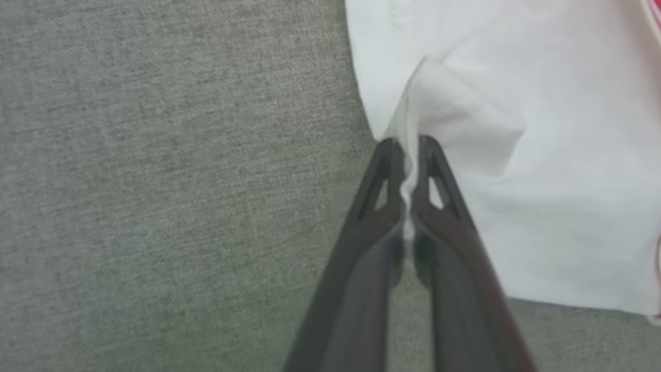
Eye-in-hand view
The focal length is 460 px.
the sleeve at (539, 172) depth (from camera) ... 5.0 inches
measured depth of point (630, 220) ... 5.1 inches
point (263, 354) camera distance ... 5.5 inches
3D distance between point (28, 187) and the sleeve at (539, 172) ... 5.5 inches
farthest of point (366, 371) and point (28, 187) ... point (28, 187)
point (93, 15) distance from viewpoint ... 4.9 inches
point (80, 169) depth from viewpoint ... 5.1 inches
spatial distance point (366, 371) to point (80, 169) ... 4.0 inches
